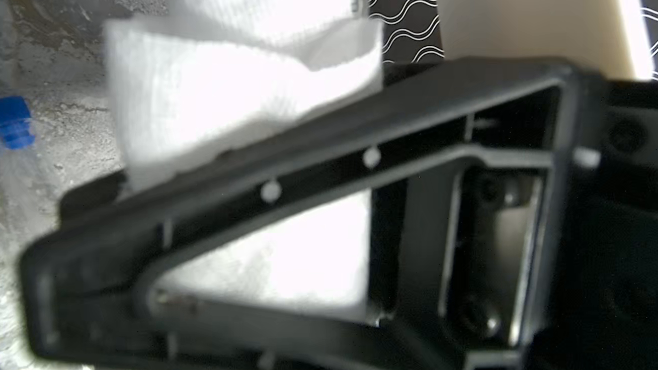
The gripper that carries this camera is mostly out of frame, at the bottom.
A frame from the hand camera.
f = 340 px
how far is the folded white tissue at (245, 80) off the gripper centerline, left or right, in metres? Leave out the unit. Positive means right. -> -0.016
